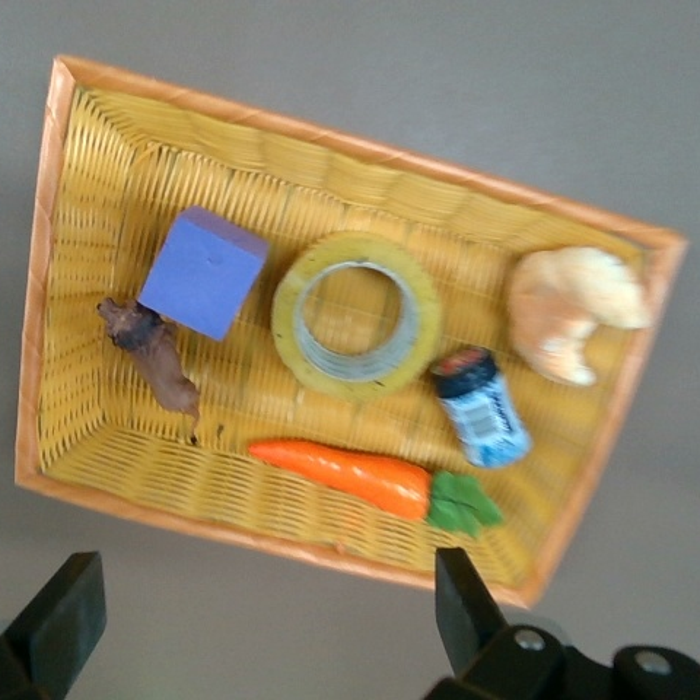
The yellow tray at pixel (137, 149): how do the jaws need to move on all three axes to get there?
About 10.3 cm left, 17.1 cm up and 24.2 cm forward.
Tell me the sideways offset of the tape at pixel (378, 372) relative to the end effector.
It comes to 6.2 cm right.
how far do the fingers have to go forward to get to the tape at pixel (378, 372)
I'd say 23.3 cm.
Tell me the up/down offset of the tape at pixel (378, 372) relative to the end effector's line of sight in the wrist image.
Roughly 1.9 cm up.
